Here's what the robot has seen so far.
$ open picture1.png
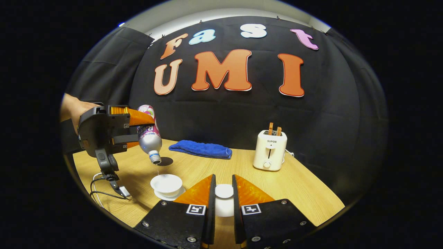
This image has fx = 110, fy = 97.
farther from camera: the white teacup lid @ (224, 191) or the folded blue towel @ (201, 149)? folded blue towel
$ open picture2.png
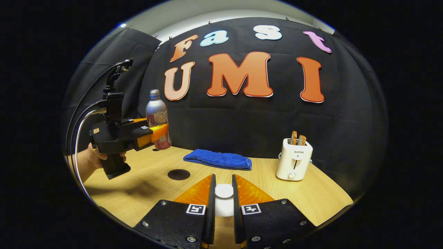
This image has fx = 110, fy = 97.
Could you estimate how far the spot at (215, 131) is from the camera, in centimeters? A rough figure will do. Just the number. 65
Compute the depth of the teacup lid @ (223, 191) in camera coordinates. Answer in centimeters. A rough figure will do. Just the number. 11
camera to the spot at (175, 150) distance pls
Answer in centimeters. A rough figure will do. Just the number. 70
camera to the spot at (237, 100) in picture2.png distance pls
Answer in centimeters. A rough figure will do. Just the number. 57
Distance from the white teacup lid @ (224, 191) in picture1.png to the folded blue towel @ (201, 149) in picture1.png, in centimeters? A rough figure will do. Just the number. 49
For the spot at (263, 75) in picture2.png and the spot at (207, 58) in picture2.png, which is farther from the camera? spot at (207, 58) in picture2.png
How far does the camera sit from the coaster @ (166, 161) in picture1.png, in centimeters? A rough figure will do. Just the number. 45
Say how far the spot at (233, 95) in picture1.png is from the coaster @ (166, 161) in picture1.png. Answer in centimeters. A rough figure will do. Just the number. 52
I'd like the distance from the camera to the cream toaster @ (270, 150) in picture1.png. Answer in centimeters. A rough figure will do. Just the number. 37
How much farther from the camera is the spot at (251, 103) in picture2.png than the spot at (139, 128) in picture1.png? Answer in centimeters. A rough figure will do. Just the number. 31
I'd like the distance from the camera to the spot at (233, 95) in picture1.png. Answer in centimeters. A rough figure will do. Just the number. 59
